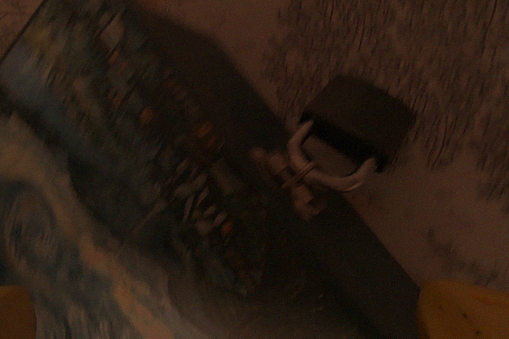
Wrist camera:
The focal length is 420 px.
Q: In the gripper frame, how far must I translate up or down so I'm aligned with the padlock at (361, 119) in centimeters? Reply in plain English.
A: Moving 1.9cm up aligns it.
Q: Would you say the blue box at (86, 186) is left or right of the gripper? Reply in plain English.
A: Left for the blue box at (86, 186).
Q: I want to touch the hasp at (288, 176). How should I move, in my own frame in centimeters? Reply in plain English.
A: It needs 1.7cm to the right, 1.6cm up and 2.7cm forward.
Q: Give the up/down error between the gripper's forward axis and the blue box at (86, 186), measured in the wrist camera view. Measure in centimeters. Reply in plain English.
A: The blue box at (86, 186) is 1.0cm up.
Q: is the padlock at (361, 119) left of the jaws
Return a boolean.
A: false
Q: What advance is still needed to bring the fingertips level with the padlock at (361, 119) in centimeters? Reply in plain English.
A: Roughly 6.1cm.
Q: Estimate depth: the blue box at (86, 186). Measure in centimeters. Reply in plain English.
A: It's 11.9cm away.
